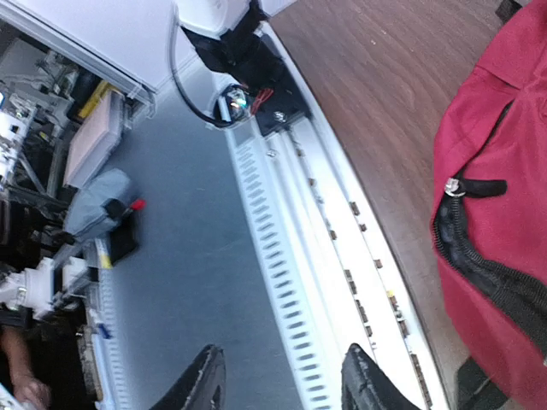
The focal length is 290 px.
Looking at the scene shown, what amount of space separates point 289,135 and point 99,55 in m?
0.430

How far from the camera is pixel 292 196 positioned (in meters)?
0.311

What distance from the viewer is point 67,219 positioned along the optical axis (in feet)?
1.540

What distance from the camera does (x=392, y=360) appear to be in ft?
0.695

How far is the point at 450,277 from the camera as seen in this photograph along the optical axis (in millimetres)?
152

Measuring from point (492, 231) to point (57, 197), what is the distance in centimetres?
372.0

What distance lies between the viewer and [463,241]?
143mm

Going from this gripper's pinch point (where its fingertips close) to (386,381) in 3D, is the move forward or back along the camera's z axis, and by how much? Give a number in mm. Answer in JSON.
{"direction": "back", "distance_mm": 28}

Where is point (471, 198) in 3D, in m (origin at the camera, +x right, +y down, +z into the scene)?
(0.122, -0.003, 0.154)

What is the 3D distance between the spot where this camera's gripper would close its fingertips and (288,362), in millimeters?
196

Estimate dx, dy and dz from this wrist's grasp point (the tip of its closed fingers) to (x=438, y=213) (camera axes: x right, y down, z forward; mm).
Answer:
(97, -48, 68)

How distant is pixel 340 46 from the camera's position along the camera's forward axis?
1.114 feet

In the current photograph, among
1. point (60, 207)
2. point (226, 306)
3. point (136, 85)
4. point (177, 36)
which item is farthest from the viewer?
point (60, 207)

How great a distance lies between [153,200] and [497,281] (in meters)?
0.460

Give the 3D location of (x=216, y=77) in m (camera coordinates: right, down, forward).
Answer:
(-0.104, -0.214, 0.454)

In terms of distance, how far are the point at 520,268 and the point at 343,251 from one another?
161 millimetres

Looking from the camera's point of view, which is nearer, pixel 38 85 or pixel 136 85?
pixel 136 85

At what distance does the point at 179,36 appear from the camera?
0.475m

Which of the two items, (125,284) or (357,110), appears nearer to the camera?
(357,110)

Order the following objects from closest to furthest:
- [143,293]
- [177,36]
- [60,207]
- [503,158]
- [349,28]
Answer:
[503,158], [349,28], [143,293], [177,36], [60,207]

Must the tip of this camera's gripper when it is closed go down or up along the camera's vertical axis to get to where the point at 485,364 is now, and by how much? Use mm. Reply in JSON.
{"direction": "down", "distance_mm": 62}

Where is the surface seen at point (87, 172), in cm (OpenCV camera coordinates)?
(-44.3, -7.2, 57.4)

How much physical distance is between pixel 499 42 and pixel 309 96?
0.771 feet

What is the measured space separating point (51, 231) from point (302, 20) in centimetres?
309.1

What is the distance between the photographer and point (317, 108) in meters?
0.329

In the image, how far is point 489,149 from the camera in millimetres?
187

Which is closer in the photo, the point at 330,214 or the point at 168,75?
the point at 330,214
